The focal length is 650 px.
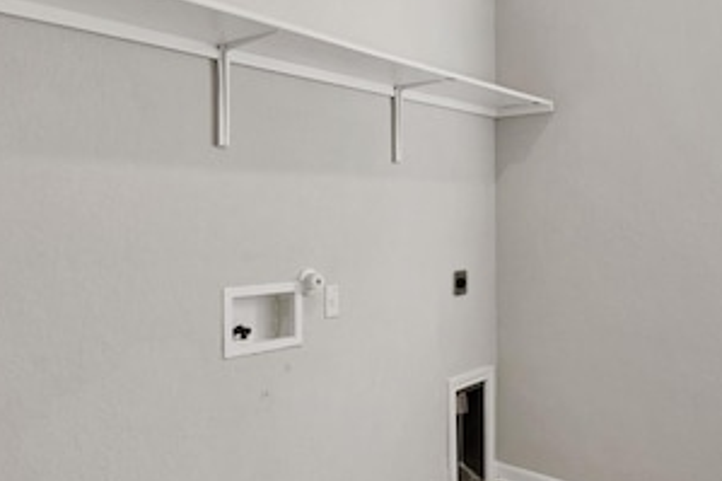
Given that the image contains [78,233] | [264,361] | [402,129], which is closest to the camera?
[78,233]

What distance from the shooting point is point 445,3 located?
3.07m

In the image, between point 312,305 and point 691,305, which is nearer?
point 312,305

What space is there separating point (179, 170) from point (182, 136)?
0.11 metres

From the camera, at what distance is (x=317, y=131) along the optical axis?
241 cm

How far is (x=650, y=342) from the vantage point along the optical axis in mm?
3018

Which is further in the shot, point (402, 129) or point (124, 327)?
point (402, 129)

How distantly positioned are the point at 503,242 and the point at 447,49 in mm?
1038

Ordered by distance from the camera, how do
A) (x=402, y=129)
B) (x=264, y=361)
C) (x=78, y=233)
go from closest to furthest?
(x=78, y=233)
(x=264, y=361)
(x=402, y=129)

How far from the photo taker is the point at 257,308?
7.52 ft

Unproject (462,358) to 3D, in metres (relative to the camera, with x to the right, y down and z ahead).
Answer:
(0.48, 0.56, 3.26)

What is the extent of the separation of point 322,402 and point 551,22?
6.99 feet

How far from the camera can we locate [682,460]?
117 inches

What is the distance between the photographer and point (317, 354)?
8.10 feet

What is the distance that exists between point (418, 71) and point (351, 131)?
35cm

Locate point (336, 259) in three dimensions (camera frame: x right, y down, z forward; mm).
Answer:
(-99, 67, 2528)

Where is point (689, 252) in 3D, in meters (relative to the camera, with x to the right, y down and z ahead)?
(1.40, 0.04, 2.89)

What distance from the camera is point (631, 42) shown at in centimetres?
298

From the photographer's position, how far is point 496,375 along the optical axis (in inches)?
137

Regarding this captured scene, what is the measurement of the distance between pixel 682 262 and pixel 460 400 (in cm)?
122

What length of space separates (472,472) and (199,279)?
2.06 metres

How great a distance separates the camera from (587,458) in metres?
3.24
